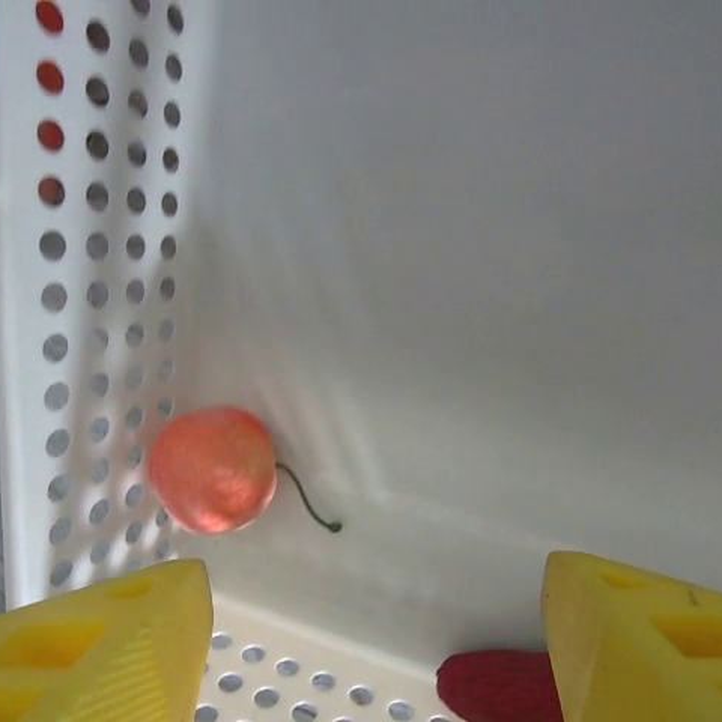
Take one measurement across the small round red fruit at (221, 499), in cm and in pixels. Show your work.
Real size ≈ 3.8 cm
Opposite edges: (184, 527), (276, 460)
Size in the image = √((276 - 184)² + (527 - 460)²) = 114 px
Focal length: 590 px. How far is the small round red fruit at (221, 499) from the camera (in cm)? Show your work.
Depth = focal length · real size / size in the image = 590 · 3.8 / 114 = 19.7 cm
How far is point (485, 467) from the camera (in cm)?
19.9
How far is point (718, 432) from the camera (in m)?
0.172
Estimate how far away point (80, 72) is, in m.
0.163
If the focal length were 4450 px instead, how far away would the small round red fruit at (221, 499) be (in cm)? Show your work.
Depth = focal length · real size / size in the image = 4450 · 3.8 / 114 = 148.3 cm
